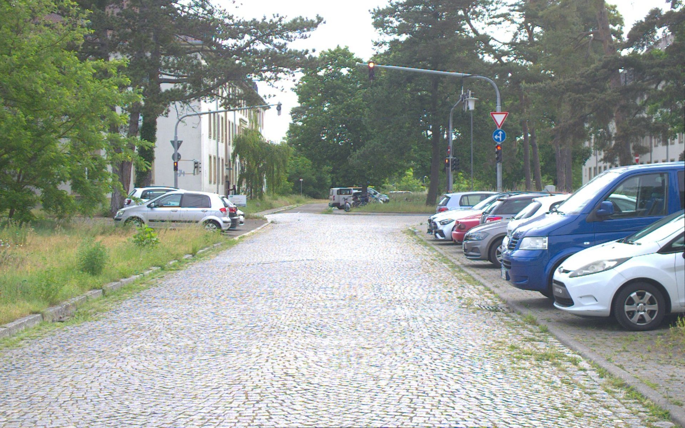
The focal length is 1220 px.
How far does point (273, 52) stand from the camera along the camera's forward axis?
62.8m

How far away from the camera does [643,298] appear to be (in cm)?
1376

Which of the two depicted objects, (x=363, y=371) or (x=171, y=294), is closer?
(x=363, y=371)

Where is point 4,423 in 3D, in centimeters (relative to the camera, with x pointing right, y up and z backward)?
(-226, -143, -823)

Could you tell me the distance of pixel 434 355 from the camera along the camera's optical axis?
11.9 metres

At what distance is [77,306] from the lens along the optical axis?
16338mm

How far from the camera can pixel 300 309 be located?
15915 mm

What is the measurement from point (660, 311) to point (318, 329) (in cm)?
386

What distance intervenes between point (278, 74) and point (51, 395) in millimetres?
51967

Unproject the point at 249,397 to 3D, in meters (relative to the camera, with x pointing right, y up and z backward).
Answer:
(-0.67, -1.38, -9.03)

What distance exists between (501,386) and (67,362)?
163 inches

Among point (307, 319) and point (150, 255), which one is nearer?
point (307, 319)

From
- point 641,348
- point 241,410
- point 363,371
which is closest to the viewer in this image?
point 241,410

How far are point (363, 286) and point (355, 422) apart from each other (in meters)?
11.3

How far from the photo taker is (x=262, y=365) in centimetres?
1070

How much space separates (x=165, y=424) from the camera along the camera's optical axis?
8.09 metres

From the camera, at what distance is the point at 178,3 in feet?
208

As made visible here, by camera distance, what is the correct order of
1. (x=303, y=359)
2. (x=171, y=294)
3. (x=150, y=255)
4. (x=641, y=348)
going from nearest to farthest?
(x=303, y=359) < (x=641, y=348) < (x=171, y=294) < (x=150, y=255)

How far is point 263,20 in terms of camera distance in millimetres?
63811

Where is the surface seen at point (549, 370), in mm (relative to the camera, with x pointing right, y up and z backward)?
(1921, -1466, -11215)

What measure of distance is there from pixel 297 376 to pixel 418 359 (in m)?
1.65

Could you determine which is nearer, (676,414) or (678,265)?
(676,414)

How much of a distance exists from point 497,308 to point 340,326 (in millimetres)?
4035
